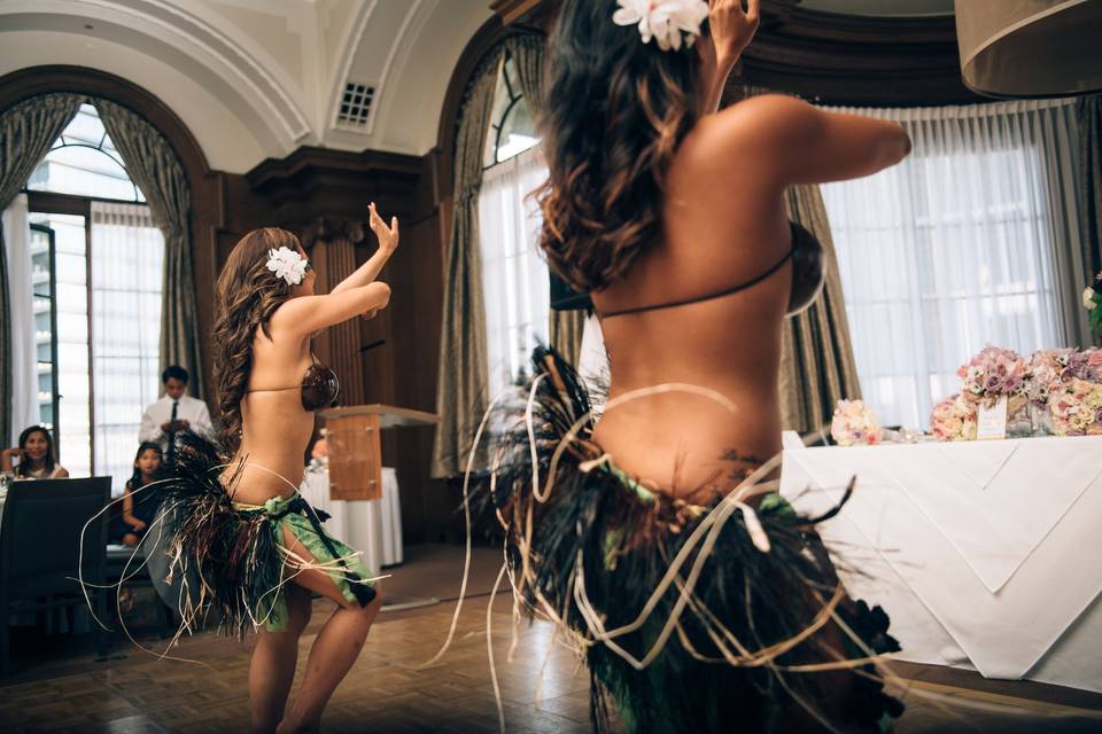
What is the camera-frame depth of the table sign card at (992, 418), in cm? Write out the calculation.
Edge pixels: (999, 397), (999, 439)
Real size across the view ≈ 14.1 cm
Apparent size = 439 - 397 = 42 px
Focal length ≈ 930 px
Depth = focal length * real size / apparent size = 930 * 14.1 / 42 = 312.2 cm
